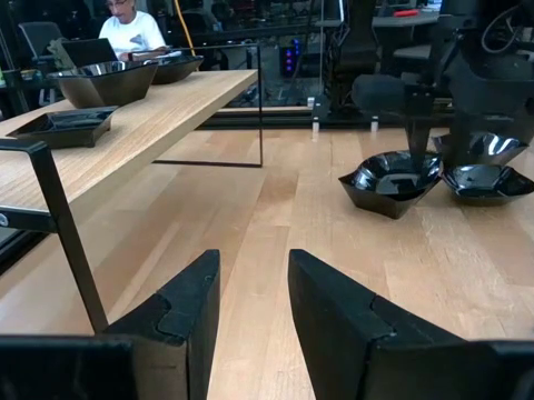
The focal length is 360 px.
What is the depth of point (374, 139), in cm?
63.3
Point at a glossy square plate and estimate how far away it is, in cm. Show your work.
Location: (387, 187)
Opposite edges: (357, 206), (434, 153)
Span in the image = √((434 − 357)² + (206 − 153)²) = 93 px
True span ≈ 10.7 cm
Distance = focal length × true span / span in the image = 360 × 10.7 / 93 = 41.4 cm
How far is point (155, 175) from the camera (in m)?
0.58
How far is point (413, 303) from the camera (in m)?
0.28
